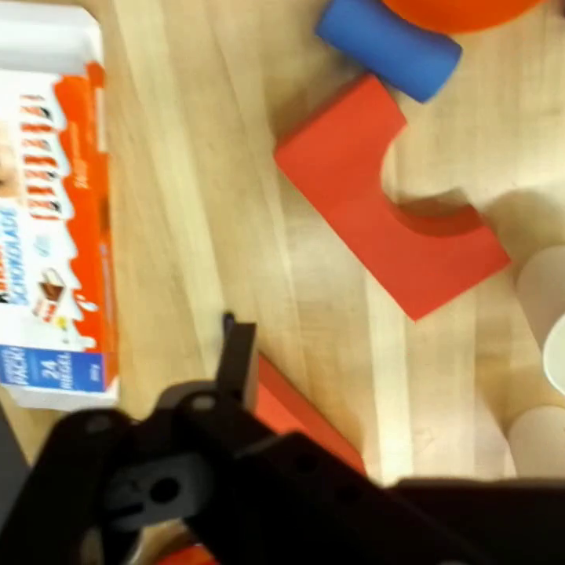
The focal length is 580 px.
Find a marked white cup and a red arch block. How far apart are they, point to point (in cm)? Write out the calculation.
Marked white cup: at (558, 452), depth ≈ 42.4 cm
Red arch block: at (429, 256), depth ≈ 36.4 cm
Offset in the image plane ≈ 17.7 cm
Depth offset = 42.4 − 36.4 = 6.0 cm
Distance = √(offset in the image plane² + depth offset²) = √(17.7² + 6.0²) = 18.7 cm
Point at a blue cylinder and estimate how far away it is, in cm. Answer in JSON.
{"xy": [408, 53], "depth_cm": 31.0}
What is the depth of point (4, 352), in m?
0.421
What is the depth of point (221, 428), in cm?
10.6
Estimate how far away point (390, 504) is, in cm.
8.1
